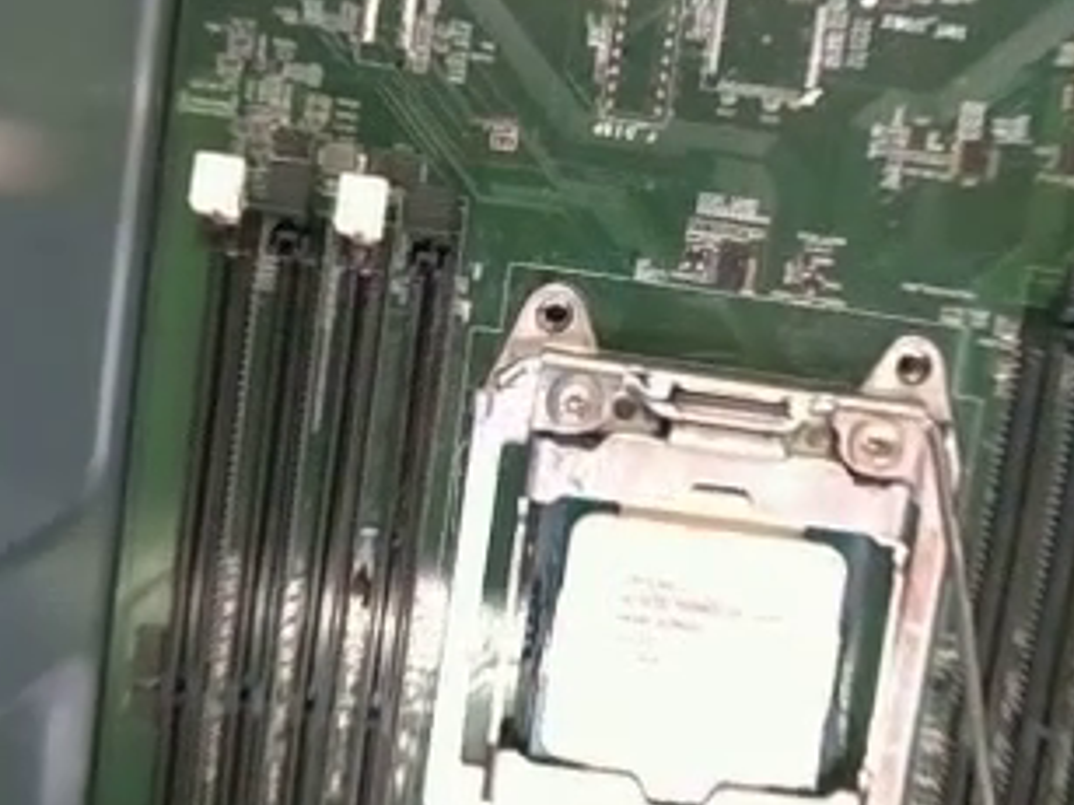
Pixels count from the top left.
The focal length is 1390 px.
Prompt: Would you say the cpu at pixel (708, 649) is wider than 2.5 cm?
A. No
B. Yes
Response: B

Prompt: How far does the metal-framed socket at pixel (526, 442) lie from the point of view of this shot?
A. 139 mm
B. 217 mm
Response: B

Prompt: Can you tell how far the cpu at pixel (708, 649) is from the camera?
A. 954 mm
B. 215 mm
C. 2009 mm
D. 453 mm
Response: B

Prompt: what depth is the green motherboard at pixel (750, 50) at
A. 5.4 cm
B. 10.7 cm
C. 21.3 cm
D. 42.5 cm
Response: C

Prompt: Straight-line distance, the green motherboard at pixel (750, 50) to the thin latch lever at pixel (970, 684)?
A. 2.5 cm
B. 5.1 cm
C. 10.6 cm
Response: C

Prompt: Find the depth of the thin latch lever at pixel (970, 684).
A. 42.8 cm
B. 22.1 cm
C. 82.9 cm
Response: B

